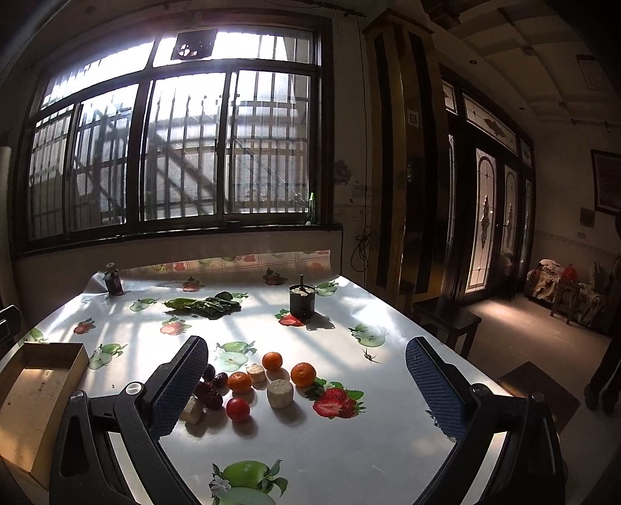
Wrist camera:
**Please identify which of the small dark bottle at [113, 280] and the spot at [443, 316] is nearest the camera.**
the small dark bottle at [113, 280]

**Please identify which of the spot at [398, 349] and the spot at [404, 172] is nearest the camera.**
the spot at [398, 349]

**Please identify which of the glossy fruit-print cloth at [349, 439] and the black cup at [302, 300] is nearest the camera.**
the glossy fruit-print cloth

